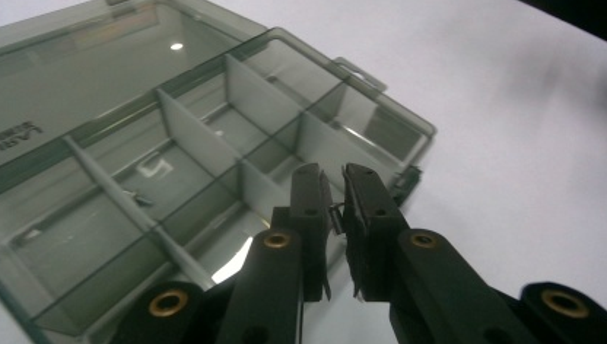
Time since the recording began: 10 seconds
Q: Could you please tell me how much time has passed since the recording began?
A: 10 seconds
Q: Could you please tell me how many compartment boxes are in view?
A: There is one compartment box in view.
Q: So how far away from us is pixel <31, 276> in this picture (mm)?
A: 145
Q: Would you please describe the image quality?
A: Somewhat soft and grainy
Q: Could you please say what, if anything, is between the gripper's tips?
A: A small metallic piece appears to be held between the tips.
